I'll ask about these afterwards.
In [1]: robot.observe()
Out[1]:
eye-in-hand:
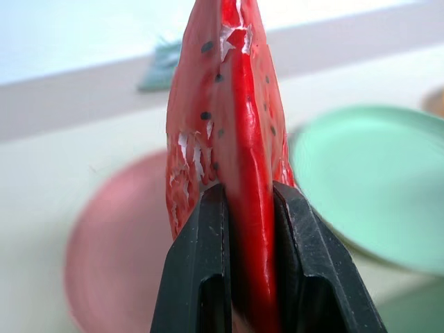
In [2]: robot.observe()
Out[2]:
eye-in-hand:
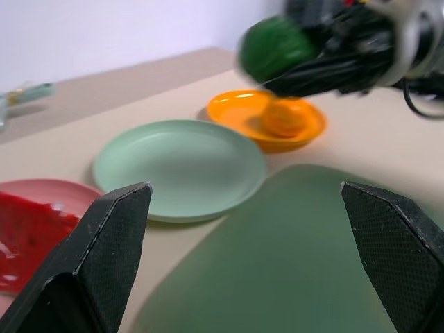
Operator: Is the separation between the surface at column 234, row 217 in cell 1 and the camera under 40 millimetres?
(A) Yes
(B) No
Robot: B
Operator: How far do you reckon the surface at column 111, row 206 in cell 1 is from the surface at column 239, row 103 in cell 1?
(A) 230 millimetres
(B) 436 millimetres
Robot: A
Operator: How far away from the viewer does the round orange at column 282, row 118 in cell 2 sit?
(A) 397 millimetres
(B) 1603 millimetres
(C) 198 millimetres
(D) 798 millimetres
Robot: A
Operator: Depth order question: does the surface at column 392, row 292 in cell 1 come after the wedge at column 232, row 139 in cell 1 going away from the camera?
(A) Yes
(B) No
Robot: A
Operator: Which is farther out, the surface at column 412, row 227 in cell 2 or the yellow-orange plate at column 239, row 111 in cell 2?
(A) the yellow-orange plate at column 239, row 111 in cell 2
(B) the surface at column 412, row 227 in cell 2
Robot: A
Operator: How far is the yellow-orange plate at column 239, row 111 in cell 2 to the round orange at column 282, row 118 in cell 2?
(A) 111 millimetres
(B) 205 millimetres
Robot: A
